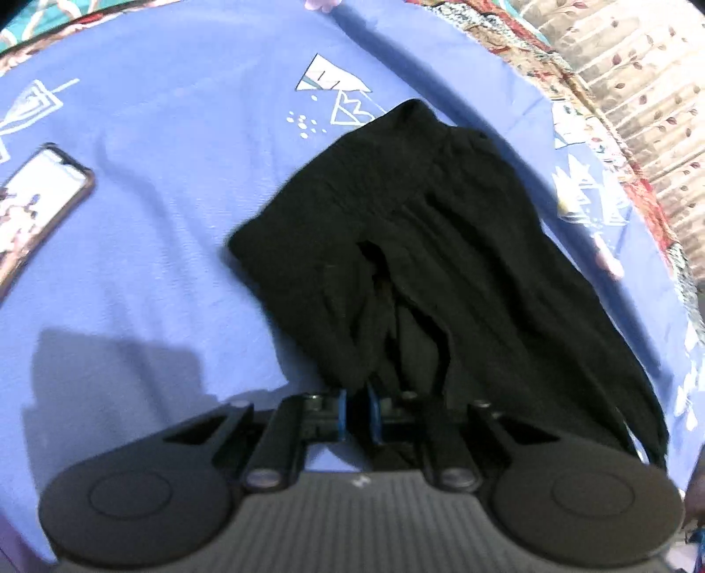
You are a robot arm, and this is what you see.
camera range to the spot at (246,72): 9.1 inches
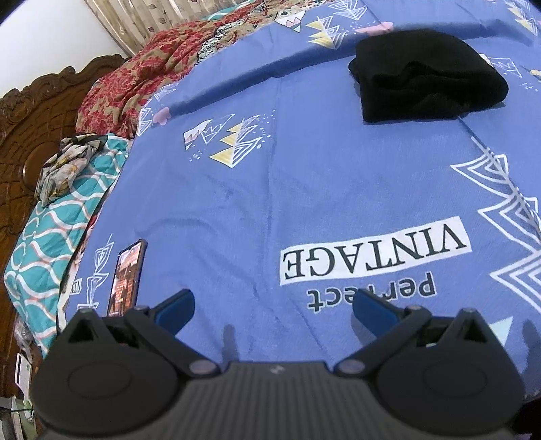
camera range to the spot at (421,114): 9.4 inches
